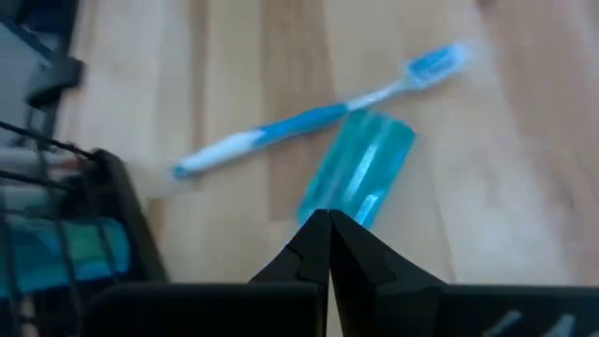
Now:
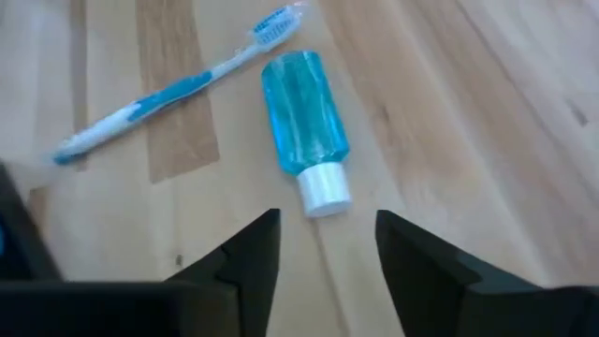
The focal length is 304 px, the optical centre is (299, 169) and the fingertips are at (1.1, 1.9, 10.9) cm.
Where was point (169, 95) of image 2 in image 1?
[297, 127]
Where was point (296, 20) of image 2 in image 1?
[460, 62]
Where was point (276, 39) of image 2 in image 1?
[432, 80]
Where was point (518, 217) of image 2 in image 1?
out of view
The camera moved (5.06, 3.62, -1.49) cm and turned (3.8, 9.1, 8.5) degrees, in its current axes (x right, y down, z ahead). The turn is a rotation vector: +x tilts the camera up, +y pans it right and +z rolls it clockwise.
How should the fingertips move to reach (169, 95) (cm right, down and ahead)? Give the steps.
Match in image 1: (297, 127)
Lens distortion: small
Without the rotation = (297, 127) rotated by (-3.8, -9.1, -8.5) degrees = (244, 151)
Shift in x = 244 - 169 = 75 px
Pixels from centre = 244 - 299 = -55 px
Depth = (focal length * move right - pixels from centre * move ahead) / shift = (304 * 5.06 - (-55) * (-1.49)) / 75 = (1538.24 - 81.95) / 75 = 1456.29 / 75 = 19.4 cm
Right of the camera = (x - centre x) * depth / focal length = (169 - 299) * 19.4 / 304 = -8.3 cm
Down from the camera = (y - centre y) * depth / focal length = (95 - 169) * 19.4 / 304 = -4.7 cm
From the fingertips = (right, down, depth) - fingertips = (-8.3, -4.7, 19.4) - (1.1, 1.9, 10.9) = (-9.4, -6.6, 8.5) cm
Is that point where the fingertips would close? no
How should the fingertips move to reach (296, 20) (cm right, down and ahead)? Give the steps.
Match in image 1: (460, 62)
Lens distortion: small
Without the rotation = (460, 62) rotated by (-3.8, -9.1, -8.5) degrees = (386, 73)
Shift in x = 386 - 296 = 90 px
Pixels from centre = 386 - 299 = 87 px
Depth = (focal length * move right - pixels from centre * move ahead) / shift = (304 * 5.06 - 87 * (-1.49)) / 90 = (1538.24 - (-129.63)) / 90 = 1667.87 / 90 = 18.5 cm
Right of the camera = (x - centre x) * depth / focal length = (296 - 299) * 18.5 / 304 = -0.2 cm
Down from the camera = (y - centre y) * depth / focal length = (20 - 169) * 18.5 / 304 = -9.1 cm
From the fingertips = (right, down, depth) - fingertips = (-0.2, -9.1, 18.5) - (1.1, 1.9, 10.9) = (-1.3, -11.0, 7.6) cm
Is that point where the fingertips would close? no
